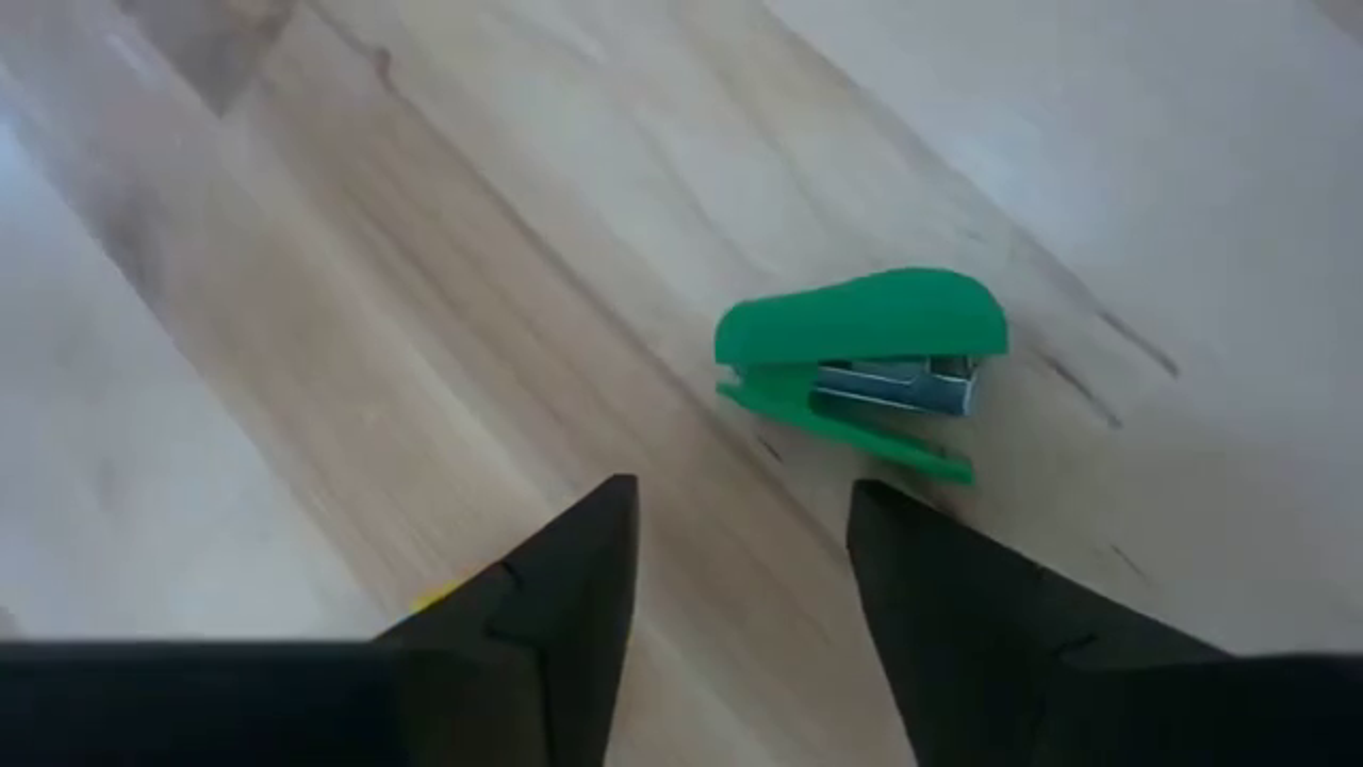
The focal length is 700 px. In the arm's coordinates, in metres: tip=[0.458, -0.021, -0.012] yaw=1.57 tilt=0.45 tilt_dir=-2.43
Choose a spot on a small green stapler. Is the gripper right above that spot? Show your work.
Small green stapler: pixel (863, 371)
Spot straight below the gripper: (751, 504)
Offset right in the image: about 0.017 m
Offset up in the image: about 0.020 m
Image right, in the arm's axes = (cos(yaw), sin(yaw)) = (cos(1.57), sin(1.57)) = (0.001, 1.000)
Image up, in the arm's axes = (-sin(yaw), cos(yaw)) = (-1.000, 0.001)
Move = offset right * image right + offset up * image up = 0.017 * (0.001, 1.000) + 0.020 * (-1.000, 0.001) = (-0.020, 0.017) m
Target = tip + move = (0.458, -0.021) + (-0.020, 0.017) = (0.438, -0.004) m
Distance to move = sqrt((-0.020)^2 + 0.017^2) = 0.026 m
Lined up (within 0.02 m)? 0.026 >= 0.02, so no
